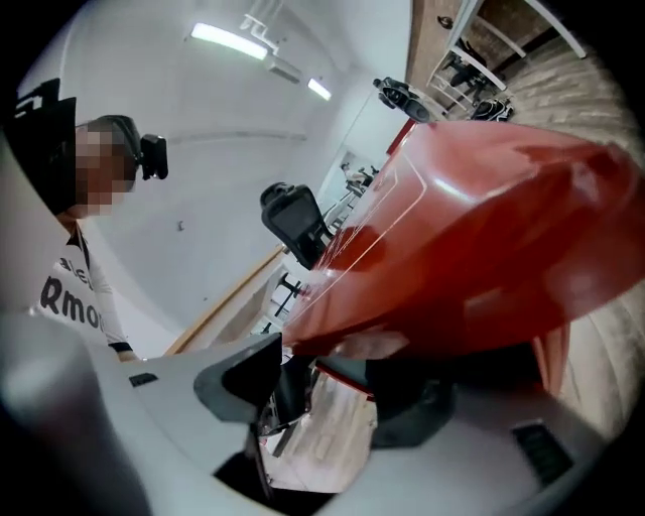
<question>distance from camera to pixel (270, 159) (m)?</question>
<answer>about 3.941 meters</answer>
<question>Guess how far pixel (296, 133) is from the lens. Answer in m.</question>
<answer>about 4.012 meters</answer>
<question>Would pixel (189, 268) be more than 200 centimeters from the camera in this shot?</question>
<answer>yes</answer>
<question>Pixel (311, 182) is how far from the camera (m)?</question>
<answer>about 5.597 meters</answer>
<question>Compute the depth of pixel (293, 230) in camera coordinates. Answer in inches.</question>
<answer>about 36.6 inches</answer>
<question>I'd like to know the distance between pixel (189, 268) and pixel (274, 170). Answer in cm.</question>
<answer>about 390.2 centimeters</answer>
